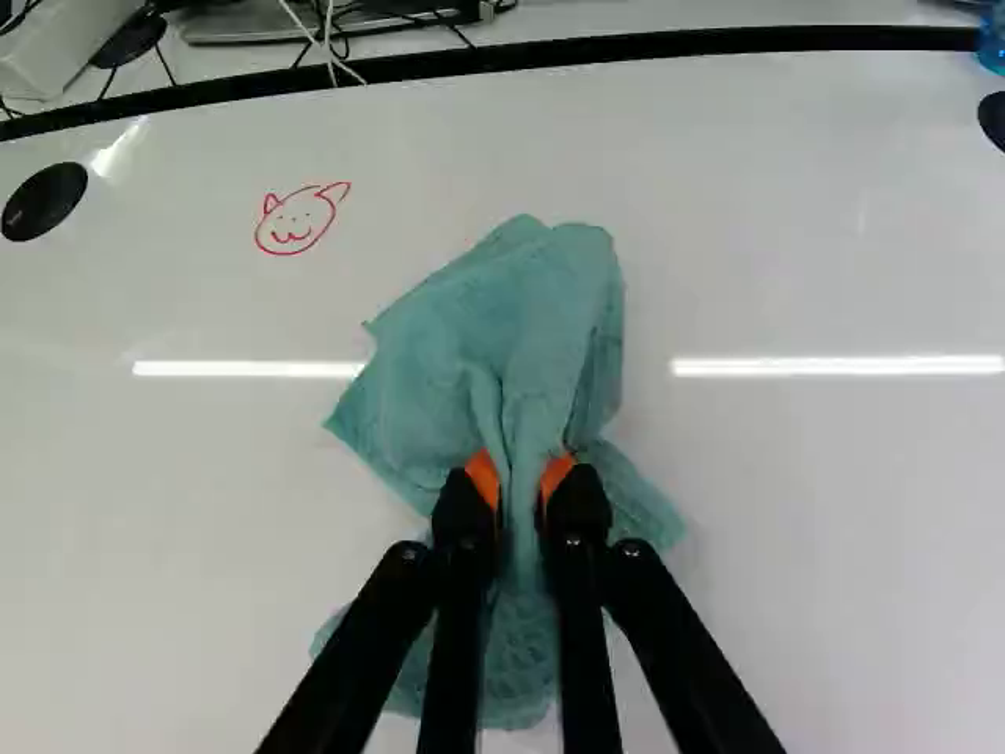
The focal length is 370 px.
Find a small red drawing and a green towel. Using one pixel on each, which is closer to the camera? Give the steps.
Small red drawing: pixel (294, 220), depth ~ 28.4 cm
Green towel: pixel (497, 357), depth ~ 15.7 cm
Depths: 15.7 < 28.4
Closer to the camera: green towel
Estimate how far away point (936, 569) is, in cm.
17.8
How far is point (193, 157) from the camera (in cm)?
31.7
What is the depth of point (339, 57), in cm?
32.9
